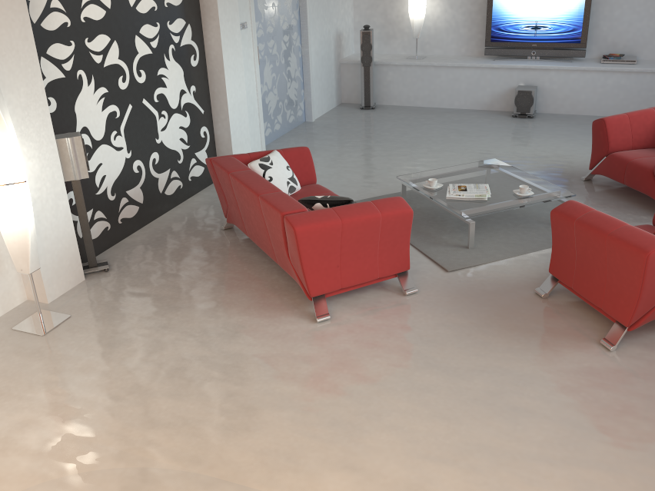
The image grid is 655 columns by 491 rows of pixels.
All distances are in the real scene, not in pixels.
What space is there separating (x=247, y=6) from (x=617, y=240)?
5062 millimetres

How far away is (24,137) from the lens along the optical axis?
181 inches

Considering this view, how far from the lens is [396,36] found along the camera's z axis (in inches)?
408

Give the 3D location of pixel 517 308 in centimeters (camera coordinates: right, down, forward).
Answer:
(129, 43, 466)

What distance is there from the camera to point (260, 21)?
799 cm

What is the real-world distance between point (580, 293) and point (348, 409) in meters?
1.83

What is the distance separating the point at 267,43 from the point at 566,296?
5034mm

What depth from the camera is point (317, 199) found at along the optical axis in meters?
4.75

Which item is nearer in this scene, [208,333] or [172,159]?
[208,333]

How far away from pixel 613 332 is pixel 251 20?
207 inches

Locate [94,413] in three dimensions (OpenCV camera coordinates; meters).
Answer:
(-1.30, 0.94, 3.80)

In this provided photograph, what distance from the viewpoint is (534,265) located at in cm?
524

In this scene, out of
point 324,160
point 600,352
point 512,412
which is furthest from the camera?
point 324,160

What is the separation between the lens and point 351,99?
10.4 metres

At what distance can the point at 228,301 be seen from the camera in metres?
4.91

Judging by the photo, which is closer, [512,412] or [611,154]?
[512,412]

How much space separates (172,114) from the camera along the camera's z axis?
646cm

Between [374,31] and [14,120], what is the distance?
23.0ft

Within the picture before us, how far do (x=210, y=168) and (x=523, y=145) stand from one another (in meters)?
4.10

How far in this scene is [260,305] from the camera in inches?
191

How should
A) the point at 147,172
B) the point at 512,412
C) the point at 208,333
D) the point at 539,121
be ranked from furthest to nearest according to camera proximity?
the point at 539,121 → the point at 147,172 → the point at 208,333 → the point at 512,412

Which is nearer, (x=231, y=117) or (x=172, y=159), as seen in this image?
(x=172, y=159)

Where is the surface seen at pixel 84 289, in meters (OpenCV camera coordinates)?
(-1.85, 0.33, 5.18)
